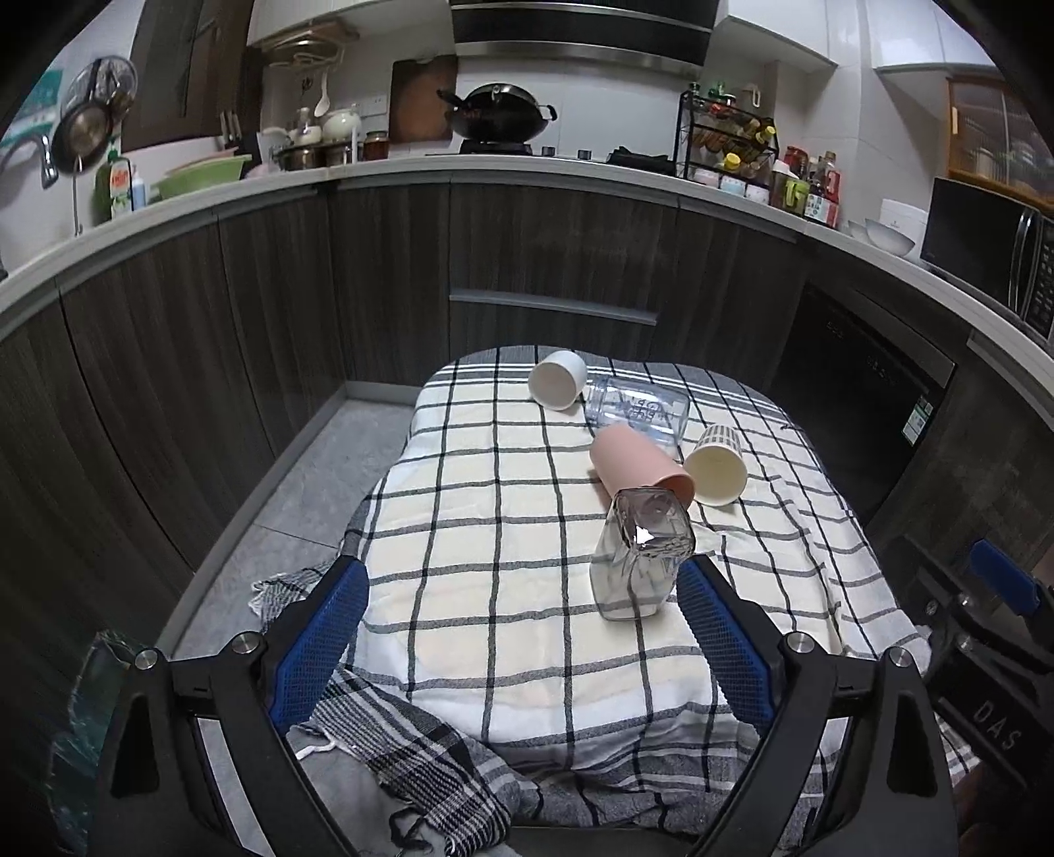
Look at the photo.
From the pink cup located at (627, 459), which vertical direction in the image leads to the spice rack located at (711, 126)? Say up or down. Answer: Up
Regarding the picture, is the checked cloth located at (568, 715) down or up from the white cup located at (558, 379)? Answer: Down
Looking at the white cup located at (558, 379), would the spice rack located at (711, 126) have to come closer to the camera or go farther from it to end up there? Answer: Closer
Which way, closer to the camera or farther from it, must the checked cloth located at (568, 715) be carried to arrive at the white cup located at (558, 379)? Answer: Farther
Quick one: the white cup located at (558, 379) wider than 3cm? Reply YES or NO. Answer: YES
